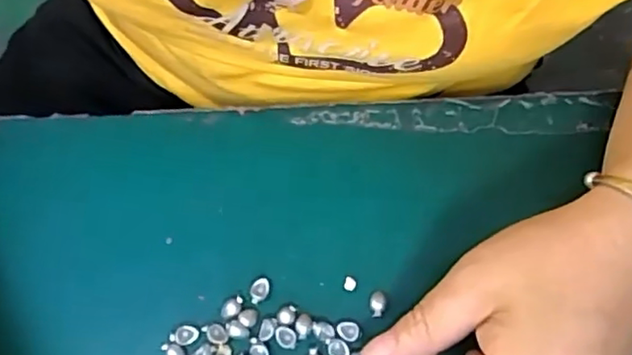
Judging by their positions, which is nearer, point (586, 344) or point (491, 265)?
point (586, 344)

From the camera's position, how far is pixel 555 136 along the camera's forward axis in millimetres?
288

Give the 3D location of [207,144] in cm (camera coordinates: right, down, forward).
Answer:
(-5.1, -1.5, 28.5)

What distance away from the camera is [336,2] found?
0.752 ft

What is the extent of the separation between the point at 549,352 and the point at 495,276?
0.104 feet

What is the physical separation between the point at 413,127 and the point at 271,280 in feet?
0.323

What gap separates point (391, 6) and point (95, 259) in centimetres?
16.7

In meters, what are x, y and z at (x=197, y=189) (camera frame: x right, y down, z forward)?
(-0.054, 0.005, 0.279)

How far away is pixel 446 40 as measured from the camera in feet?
0.772

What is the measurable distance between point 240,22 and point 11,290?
152mm

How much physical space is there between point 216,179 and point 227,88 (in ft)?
0.201

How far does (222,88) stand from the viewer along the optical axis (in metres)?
0.320

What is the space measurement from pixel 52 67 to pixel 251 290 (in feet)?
0.895

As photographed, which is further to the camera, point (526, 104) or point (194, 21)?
point (526, 104)

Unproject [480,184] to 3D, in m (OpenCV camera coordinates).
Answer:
(0.075, 0.003, 0.276)

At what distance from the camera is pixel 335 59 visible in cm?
25.9

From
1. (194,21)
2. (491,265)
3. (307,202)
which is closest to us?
(491,265)

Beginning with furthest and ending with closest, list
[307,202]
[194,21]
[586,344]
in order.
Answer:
[307,202]
[194,21]
[586,344]

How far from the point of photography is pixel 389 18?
22.9 cm

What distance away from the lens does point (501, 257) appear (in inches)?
8.60

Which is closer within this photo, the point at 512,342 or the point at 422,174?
the point at 512,342

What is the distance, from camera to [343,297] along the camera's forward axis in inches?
10.30

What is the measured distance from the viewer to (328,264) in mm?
267
